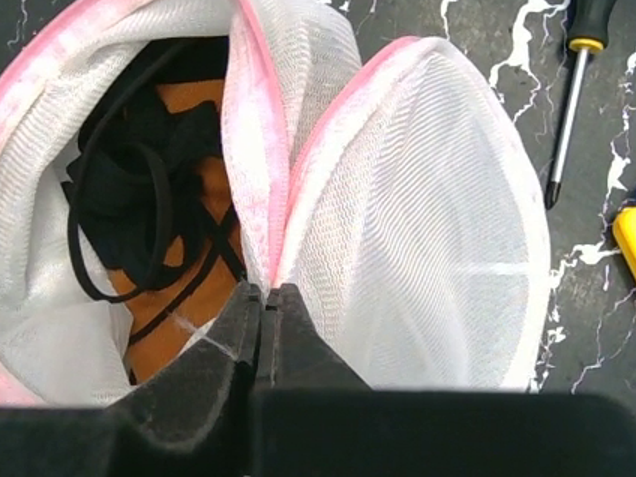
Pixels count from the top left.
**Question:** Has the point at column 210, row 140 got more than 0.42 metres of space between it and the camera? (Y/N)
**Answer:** N

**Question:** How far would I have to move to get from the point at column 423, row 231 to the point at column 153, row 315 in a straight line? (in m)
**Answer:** It's about 0.112 metres.

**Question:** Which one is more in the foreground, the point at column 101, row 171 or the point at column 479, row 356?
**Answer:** The point at column 479, row 356 is closer.

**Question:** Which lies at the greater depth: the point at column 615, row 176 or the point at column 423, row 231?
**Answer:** It would be the point at column 615, row 176.

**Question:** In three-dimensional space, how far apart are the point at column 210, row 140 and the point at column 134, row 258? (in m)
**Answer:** Straight line: 0.053 metres.

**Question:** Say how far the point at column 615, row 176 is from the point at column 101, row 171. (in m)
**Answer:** They're about 0.223 metres apart.

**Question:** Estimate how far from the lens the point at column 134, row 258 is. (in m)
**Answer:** I'd estimate 0.240 metres.

